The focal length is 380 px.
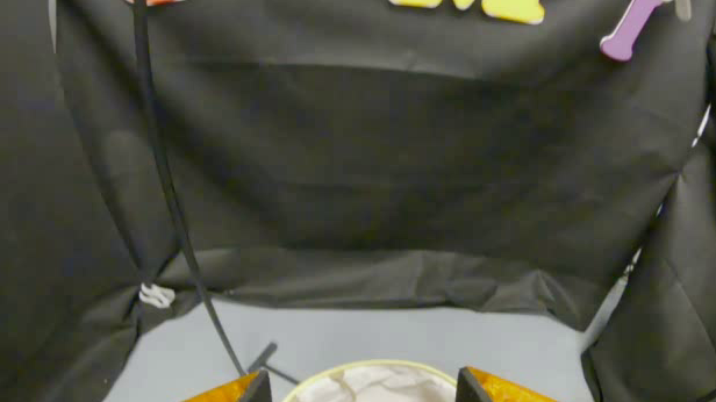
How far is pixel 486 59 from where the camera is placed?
0.65 m

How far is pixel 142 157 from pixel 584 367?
4.930ft

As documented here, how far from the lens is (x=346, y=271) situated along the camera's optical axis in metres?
1.18

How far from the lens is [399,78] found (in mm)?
702

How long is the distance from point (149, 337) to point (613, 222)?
1542mm

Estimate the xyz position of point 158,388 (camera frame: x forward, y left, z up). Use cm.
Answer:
(97.2, 68.1, -70.4)

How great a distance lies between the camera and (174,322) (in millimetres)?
1185

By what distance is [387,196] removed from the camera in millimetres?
917

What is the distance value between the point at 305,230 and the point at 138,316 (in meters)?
0.78

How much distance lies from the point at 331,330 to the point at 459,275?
46.8cm

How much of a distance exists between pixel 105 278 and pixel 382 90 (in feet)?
3.45

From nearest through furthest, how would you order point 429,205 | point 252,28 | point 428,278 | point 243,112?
point 252,28
point 243,112
point 429,205
point 428,278

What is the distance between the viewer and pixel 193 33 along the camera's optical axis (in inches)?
24.79

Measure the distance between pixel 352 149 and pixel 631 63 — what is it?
65.4cm

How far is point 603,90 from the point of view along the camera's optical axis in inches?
24.23

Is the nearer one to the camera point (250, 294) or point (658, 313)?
point (658, 313)

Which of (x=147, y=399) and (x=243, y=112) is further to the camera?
(x=147, y=399)

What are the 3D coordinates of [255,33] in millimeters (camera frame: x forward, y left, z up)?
(642, 202, 375)

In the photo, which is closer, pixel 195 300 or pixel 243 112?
pixel 243 112

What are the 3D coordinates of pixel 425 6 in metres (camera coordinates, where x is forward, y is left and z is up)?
(0.594, -0.122, 0.411)

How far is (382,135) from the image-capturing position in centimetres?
79.8

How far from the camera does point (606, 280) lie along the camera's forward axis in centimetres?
88.8

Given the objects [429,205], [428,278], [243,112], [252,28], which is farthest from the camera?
[428,278]
